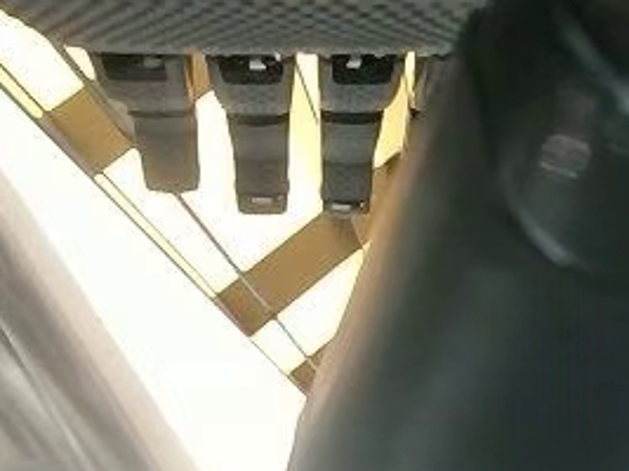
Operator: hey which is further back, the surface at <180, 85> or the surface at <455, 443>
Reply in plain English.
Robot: I think the surface at <180, 85>.
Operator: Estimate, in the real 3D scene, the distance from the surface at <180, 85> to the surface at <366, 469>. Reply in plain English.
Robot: About 8.0 cm.
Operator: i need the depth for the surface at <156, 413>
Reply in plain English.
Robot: Estimated at 34.2 cm.
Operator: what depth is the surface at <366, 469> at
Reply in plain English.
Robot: Its depth is about 6.5 cm.
